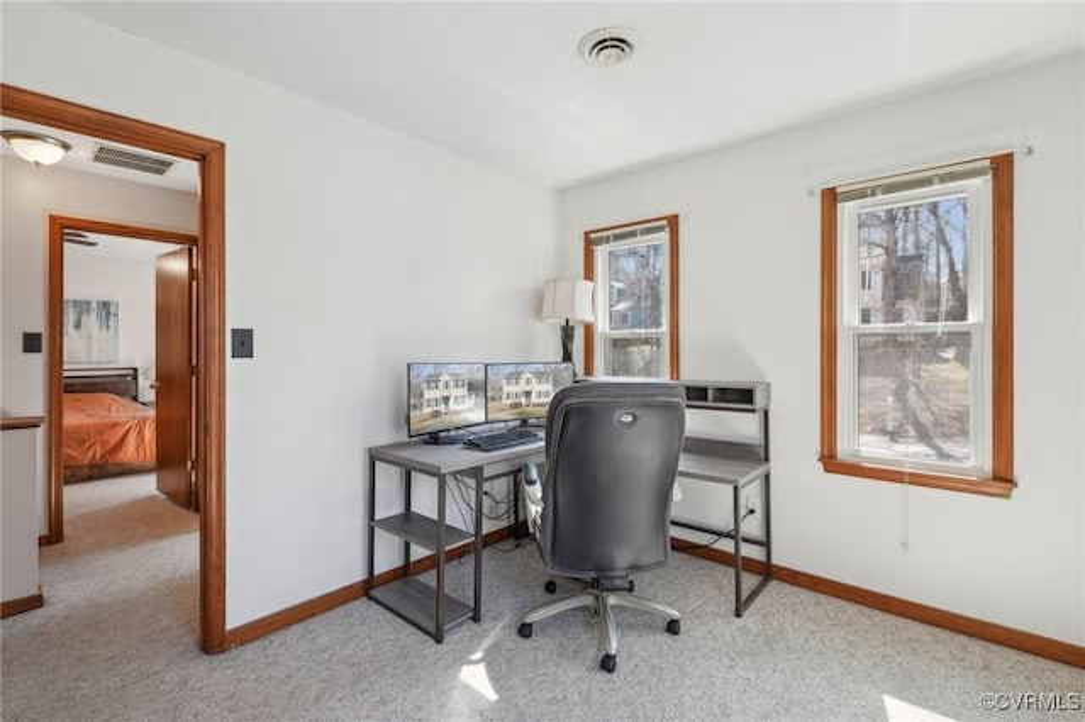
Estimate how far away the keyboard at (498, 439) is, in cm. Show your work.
Endpoints: (468, 447), (536, 432)
Physical size: about 35.4 cm
Size in pixels = sqrt((536 - 468)^2 + (447 - 432)^2) = 70 px
Focal length: about 510 px
Distance from the camera = focal length * physical size / size in pixels = 510 * 35.4 / 70 = 257.9 cm
